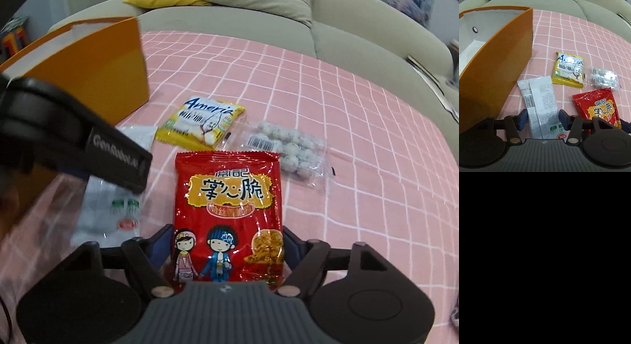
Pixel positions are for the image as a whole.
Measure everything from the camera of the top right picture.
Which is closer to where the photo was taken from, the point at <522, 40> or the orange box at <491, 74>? the orange box at <491, 74>
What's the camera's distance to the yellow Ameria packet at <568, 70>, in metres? 0.196 metres
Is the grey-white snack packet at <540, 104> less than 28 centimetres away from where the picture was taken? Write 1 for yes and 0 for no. 1
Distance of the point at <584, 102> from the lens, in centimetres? 16.2 centimetres
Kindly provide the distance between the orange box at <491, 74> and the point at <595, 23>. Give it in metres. 0.505 metres
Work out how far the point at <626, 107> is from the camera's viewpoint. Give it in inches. 7.3 inches
